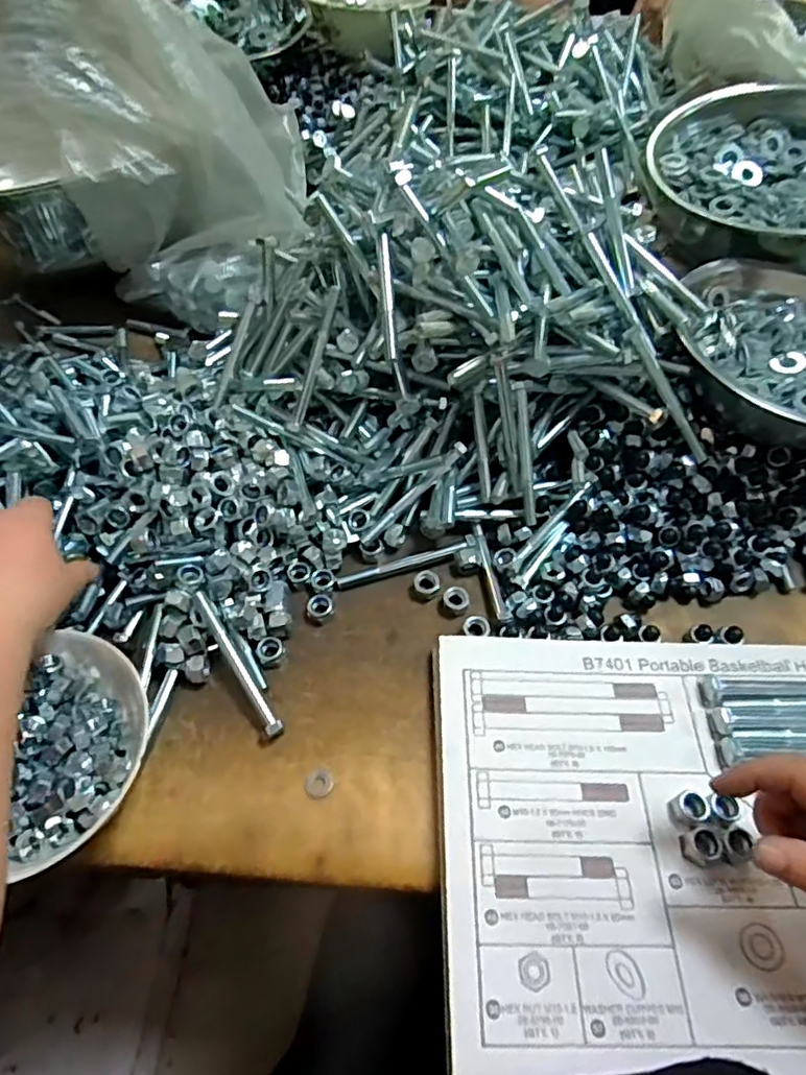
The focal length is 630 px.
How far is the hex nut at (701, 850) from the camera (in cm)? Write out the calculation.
Edges: (680, 847), (723, 847)
Real size ≈ 2.3 cm
Apparent size = 723 − 680 = 43 px
Distance from the camera = focal length × real size / apparent size = 630 × 2.3 / 43 = 33.7 cm
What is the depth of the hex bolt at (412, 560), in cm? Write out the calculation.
Edges: (335, 588), (473, 543)
Real size ≈ 10.6 cm
Apparent size = √((473 − 335)² + (588 − 543)²) = 145 px
Distance from the camera = focal length × real size / apparent size = 630 × 10.6 / 145 = 46.1 cm
